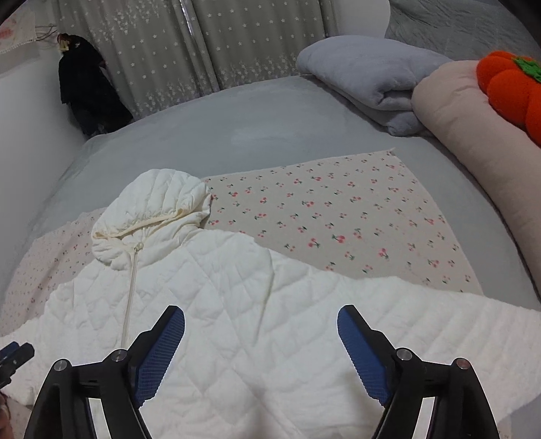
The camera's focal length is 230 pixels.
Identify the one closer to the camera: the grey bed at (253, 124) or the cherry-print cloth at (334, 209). The cherry-print cloth
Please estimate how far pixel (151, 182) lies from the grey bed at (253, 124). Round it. 36 cm
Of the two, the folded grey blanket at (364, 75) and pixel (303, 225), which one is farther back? The folded grey blanket at (364, 75)
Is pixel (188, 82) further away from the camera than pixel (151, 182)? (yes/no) Yes
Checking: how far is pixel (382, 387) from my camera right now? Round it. 6 cm
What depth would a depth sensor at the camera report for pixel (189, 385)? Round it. 18 cm
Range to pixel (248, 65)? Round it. 174 cm
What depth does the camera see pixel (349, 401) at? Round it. 16 cm
